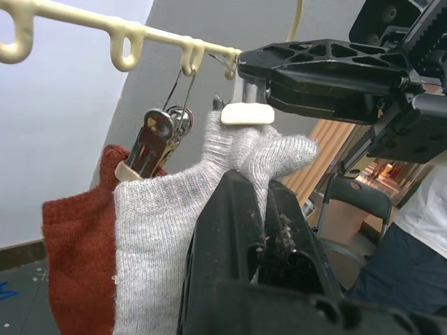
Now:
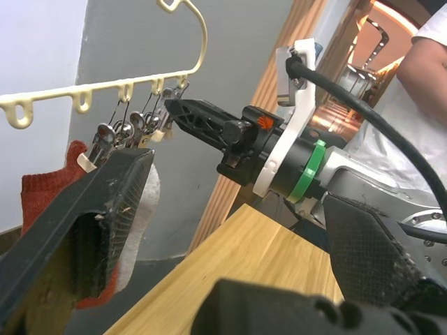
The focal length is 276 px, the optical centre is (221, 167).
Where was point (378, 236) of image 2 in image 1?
on the gripper
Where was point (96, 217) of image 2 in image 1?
on the gripper
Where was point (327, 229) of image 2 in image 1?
on the gripper
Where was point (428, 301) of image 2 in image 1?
on the gripper
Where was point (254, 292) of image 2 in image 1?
on the gripper
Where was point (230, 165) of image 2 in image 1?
moved
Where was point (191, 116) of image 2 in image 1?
moved
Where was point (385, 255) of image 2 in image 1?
on the gripper
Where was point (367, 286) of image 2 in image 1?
on the gripper
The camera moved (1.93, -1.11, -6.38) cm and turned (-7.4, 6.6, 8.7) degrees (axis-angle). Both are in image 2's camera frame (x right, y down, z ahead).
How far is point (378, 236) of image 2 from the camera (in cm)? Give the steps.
In image 1: it moves with the camera, so can't triangulate
Estimated depth ≈ 7.2 cm
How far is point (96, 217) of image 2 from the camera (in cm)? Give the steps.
In image 1: it moves with the camera, so can't triangulate
Estimated depth ≈ 6.0 cm
